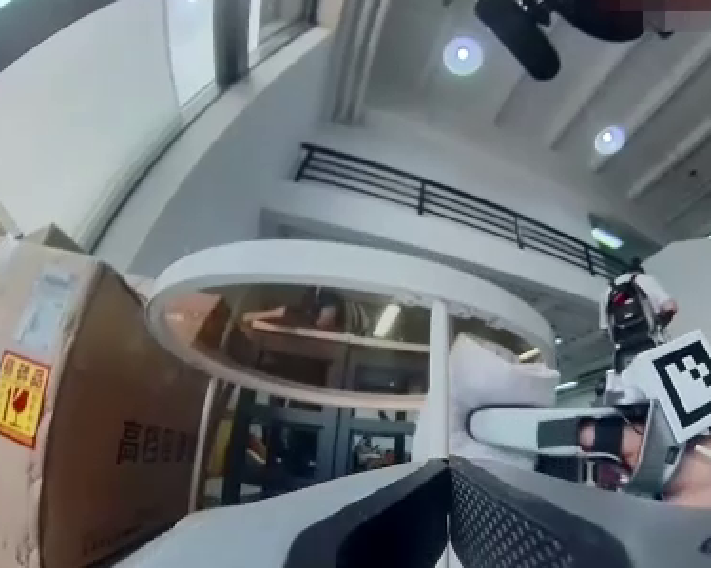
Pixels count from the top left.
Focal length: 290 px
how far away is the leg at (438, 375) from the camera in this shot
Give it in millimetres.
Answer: Around 164mm
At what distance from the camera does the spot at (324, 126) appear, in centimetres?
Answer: Around 416.7cm
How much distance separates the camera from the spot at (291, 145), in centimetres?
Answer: Around 337.6cm
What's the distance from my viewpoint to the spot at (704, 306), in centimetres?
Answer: Around 226.6cm
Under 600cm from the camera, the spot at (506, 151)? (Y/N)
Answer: Y
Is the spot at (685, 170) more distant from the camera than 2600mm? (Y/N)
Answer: Y
